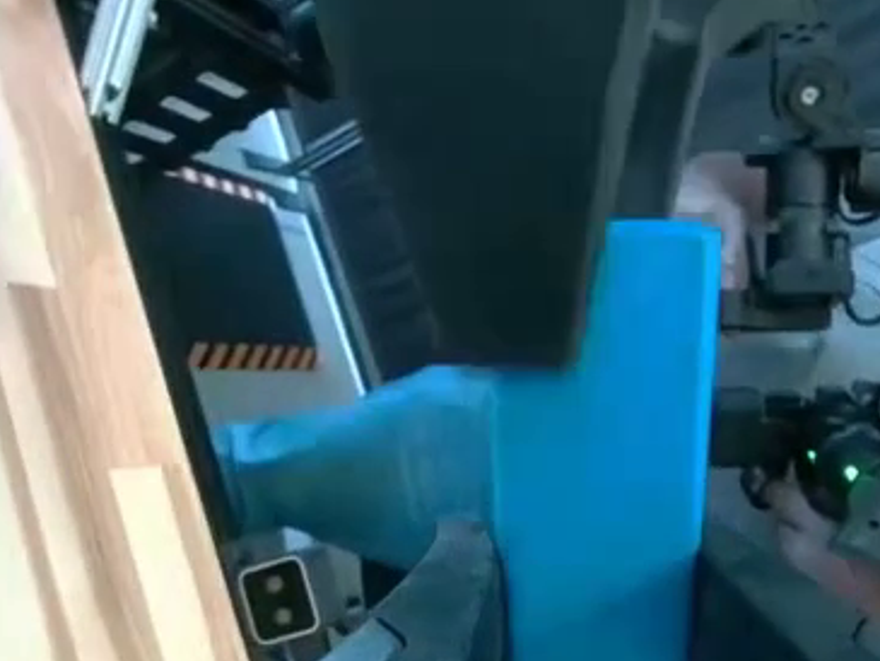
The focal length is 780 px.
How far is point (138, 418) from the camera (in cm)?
42.1
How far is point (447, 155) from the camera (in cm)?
6.8
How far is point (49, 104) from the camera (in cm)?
43.7
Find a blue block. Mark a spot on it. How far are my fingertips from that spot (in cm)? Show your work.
Where the fingertips would meet: pixel (588, 559), depth ~ 11.0 cm
Blue block: pixel (596, 425), depth ~ 8.5 cm
Forward = object depth - fingertip depth = 8.5 - 11.0 = -2.5 cm
Right of the fingertips ~ -0.1 cm
Down from the fingertips ~ -1.9 cm
Straight-line distance = sqrt(forward**2 + right**2 + down**2) = sqrt((-2.5)**2 + (-0.1)**2 + (-1.9)**2) = 3.1 cm
